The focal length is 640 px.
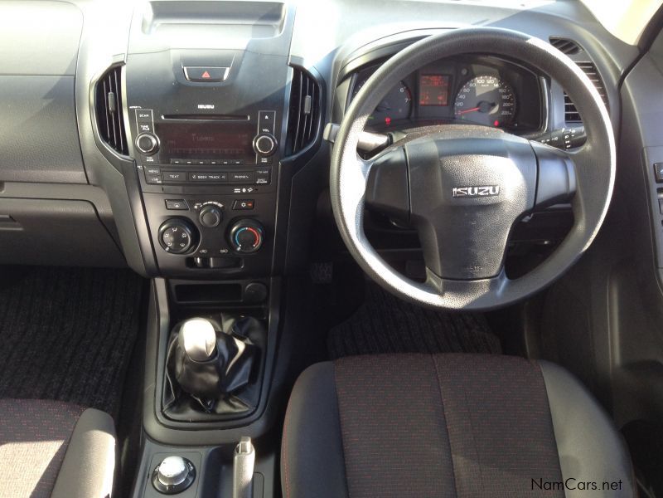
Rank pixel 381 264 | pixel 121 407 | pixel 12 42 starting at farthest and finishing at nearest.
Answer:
1. pixel 121 407
2. pixel 12 42
3. pixel 381 264

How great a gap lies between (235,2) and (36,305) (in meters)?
1.26

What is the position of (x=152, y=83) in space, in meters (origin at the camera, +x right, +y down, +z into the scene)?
(-0.33, -0.30, 1.17)

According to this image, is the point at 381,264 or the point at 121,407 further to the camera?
the point at 121,407

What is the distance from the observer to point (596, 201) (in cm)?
107

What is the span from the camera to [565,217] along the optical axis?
1.35 metres

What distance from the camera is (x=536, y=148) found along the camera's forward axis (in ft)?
3.65

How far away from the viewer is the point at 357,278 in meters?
2.03

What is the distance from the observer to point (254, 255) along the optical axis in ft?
4.38

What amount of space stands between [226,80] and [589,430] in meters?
0.89

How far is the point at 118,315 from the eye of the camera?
203cm

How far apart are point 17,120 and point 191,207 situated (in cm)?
38

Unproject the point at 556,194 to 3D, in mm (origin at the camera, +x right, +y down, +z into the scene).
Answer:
(388, -94, 1108)

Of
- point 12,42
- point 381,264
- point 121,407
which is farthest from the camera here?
point 121,407

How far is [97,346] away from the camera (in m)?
1.92

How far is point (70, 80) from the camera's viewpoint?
4.09ft

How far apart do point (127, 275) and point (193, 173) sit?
1.04m

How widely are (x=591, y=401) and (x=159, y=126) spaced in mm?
927

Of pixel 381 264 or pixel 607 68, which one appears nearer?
pixel 381 264

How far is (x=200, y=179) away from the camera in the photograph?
121 centimetres

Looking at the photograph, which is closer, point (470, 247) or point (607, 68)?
point (470, 247)

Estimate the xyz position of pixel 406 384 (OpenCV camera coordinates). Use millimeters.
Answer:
(140, 254, 1202)

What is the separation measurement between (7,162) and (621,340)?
1.35 m
